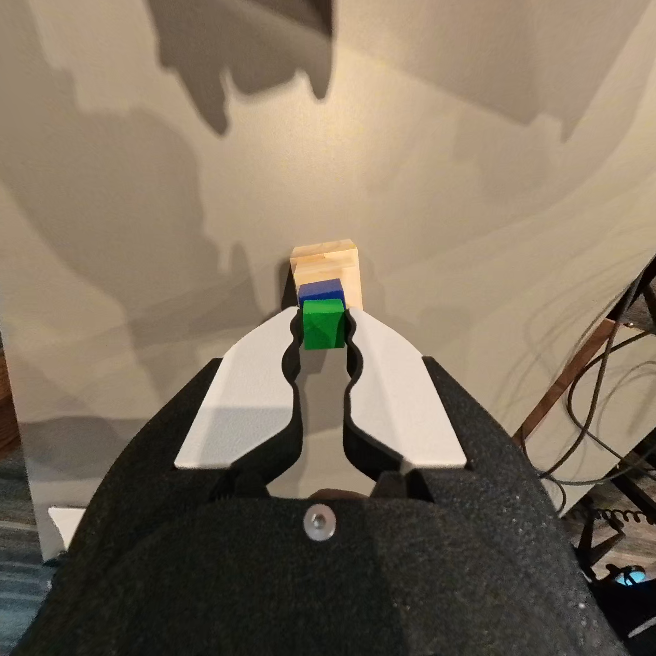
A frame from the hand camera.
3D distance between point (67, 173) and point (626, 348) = 56.0 cm
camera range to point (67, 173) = 21.5 cm
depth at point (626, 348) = 30.5 cm
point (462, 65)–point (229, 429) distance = 27.7 cm
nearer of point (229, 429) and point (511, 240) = point (229, 429)
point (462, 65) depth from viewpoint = 19.7 cm
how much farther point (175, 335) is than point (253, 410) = 20.1 cm
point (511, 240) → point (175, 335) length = 33.4 cm
